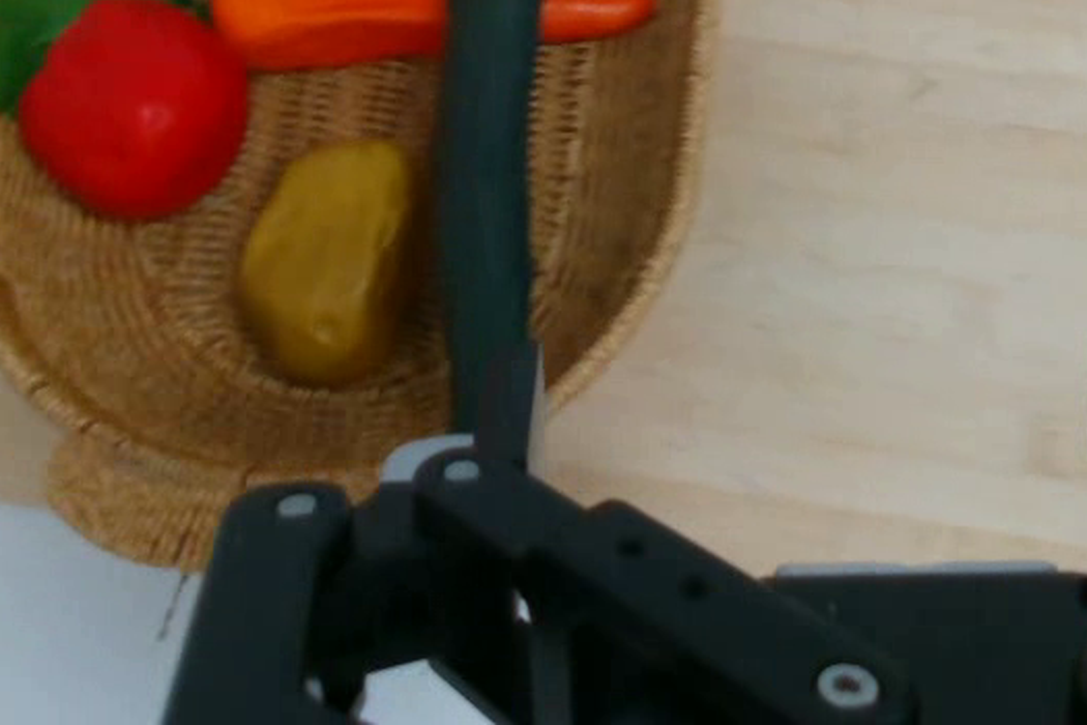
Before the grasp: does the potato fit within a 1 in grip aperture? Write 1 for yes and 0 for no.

0

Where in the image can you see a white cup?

not in view

